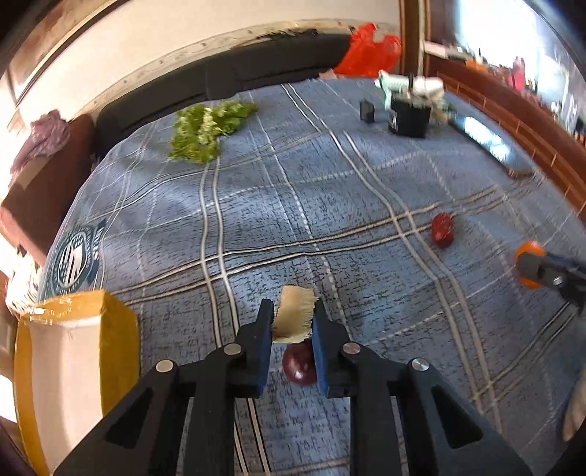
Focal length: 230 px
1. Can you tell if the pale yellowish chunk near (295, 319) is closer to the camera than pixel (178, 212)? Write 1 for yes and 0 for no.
1
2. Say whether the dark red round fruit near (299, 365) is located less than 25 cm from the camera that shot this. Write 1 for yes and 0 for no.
1
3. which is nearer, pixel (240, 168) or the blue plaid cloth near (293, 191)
blue plaid cloth near (293, 191)
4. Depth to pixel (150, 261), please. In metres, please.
0.177
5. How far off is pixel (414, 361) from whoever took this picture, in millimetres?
68
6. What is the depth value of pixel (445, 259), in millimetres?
148
